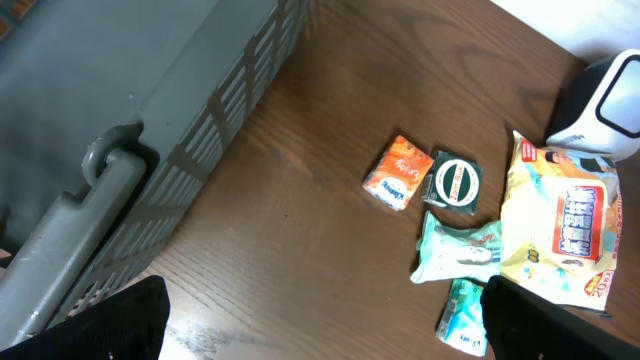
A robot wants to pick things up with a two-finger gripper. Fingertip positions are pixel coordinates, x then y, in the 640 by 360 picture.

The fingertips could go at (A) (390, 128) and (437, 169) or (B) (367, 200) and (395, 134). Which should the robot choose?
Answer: B

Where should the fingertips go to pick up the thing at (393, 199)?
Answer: [[369, 156], [418, 192]]

